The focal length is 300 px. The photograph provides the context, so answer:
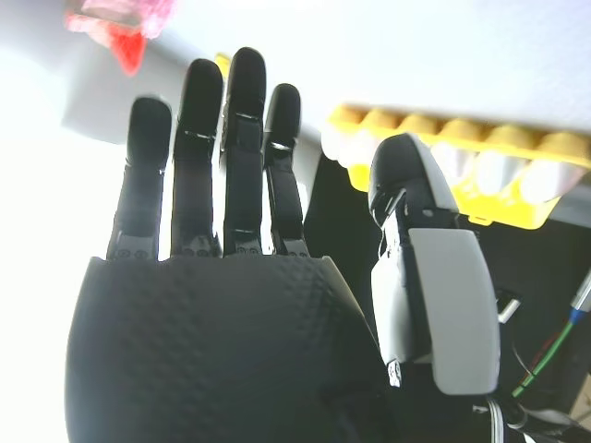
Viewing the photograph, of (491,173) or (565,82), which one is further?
(491,173)

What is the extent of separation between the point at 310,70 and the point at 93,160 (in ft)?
0.828

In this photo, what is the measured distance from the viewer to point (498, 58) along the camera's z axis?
188 mm

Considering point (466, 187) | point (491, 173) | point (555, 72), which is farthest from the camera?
point (466, 187)

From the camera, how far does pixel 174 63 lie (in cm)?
36.6

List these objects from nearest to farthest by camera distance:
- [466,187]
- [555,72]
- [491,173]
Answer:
1. [555,72]
2. [491,173]
3. [466,187]

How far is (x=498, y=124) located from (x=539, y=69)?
0.090 m

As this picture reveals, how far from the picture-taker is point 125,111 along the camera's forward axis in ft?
1.081

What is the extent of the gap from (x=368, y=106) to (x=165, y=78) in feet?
0.828

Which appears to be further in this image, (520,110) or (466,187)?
(466,187)

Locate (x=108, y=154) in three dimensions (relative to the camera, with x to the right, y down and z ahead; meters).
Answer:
(-0.212, -0.094, 0.324)

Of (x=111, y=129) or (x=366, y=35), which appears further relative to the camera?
(x=111, y=129)

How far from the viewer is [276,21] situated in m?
0.233

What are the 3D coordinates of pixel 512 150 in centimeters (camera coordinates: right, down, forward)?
(19.0, -7.6, 25.0)

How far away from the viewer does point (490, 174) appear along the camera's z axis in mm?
273

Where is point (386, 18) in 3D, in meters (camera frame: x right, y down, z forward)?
(0.060, -0.147, 0.191)

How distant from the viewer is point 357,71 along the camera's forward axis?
0.269 m

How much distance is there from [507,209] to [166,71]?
0.472 meters

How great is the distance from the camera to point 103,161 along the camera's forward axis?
1.055 ft

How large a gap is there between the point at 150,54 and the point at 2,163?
0.199 metres

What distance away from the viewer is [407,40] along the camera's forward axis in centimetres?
20.3

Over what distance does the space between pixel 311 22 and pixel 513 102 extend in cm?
17.4

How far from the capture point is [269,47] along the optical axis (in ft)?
0.907
